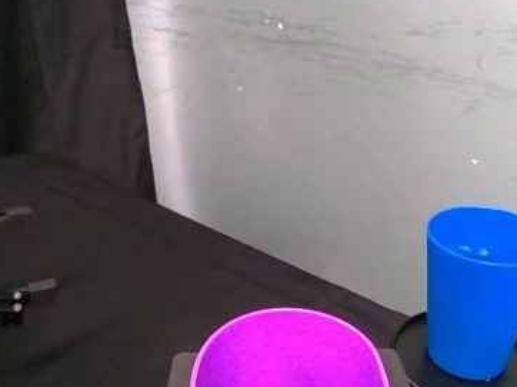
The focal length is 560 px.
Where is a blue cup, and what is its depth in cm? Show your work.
Position in the image: (469, 236)
Edge pixels: (490, 209), (490, 379)
Apparent size = 379 - 209 = 170 px
Real size ≈ 9.4 cm
Depth = focal length * real size / apparent size = 560 * 9.4 / 170 = 31.0 cm
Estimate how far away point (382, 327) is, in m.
0.493
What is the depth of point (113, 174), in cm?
102.8
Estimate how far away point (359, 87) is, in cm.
80.2
